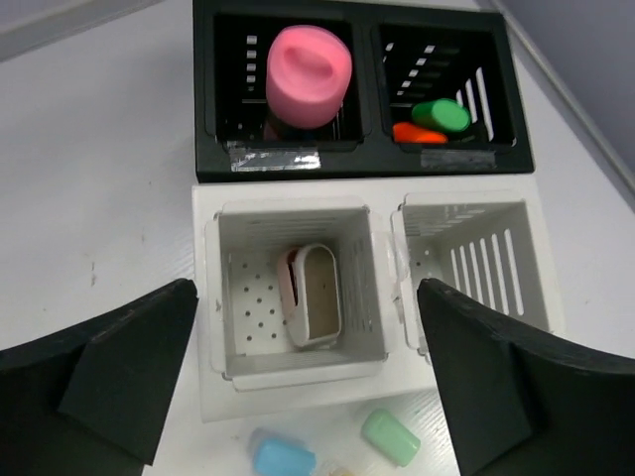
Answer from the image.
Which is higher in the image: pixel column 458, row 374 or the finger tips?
the finger tips
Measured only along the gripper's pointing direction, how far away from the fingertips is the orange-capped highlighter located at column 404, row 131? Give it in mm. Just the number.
130
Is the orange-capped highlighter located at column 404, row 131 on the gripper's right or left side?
right
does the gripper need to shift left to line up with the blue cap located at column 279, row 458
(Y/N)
Y
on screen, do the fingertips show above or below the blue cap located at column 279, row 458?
above
